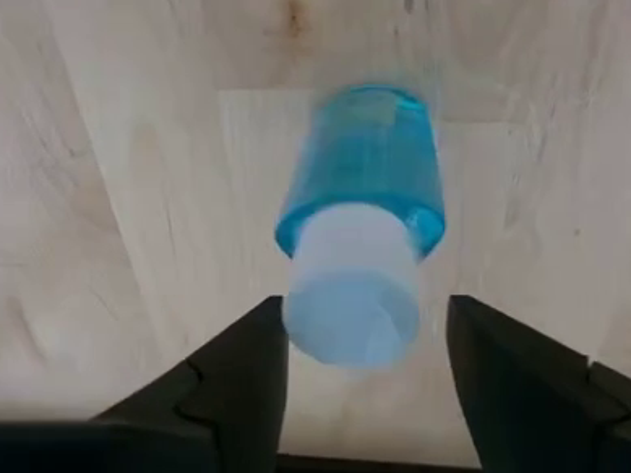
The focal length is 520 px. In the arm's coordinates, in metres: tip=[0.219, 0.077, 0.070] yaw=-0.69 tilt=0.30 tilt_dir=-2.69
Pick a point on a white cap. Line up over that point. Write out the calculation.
White cap: at (356, 248)
Going straight down, the gripper lands at: (379, 150)
Offset right in the picture ≈ -0.003 m
Offset up in the picture ≈ 0.024 m (measured in the arm's xy plane; from this camera angle, the point appears below the landing spot)
Picture right, in the arm's axes = (cos(yaw), sin(yaw)) = (cos(-0.69), sin(-0.69)) = (0.771, -0.637)
Picture up, in the arm's axes = (-sin(yaw), cos(yaw)) = (0.637, 0.771)
Move = offset right * picture right + offset up * picture up = -0.003 * (0.771, -0.637) + 0.024 * (0.637, 0.771) = (0.013, 0.020) m
New position = tip + move = (0.219, 0.077) + (0.013, 0.020) = (0.232, 0.097) m
Distance to move = sqrt(0.013^2 + 0.020^2) = 0.024 m
Lined up already (within 0.02 m)? 0.024 >= 0.02, so no
